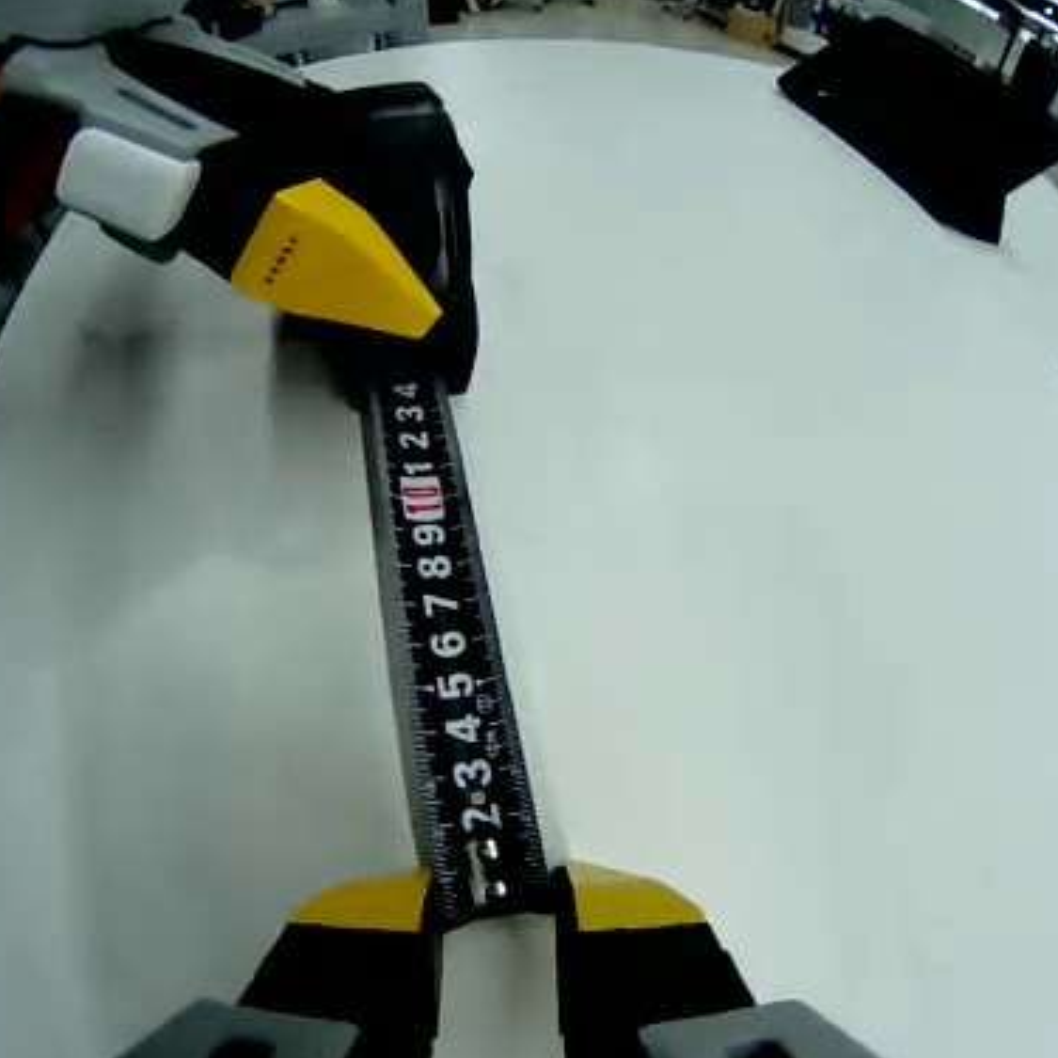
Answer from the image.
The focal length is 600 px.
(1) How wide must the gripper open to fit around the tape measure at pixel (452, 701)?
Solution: around 24mm
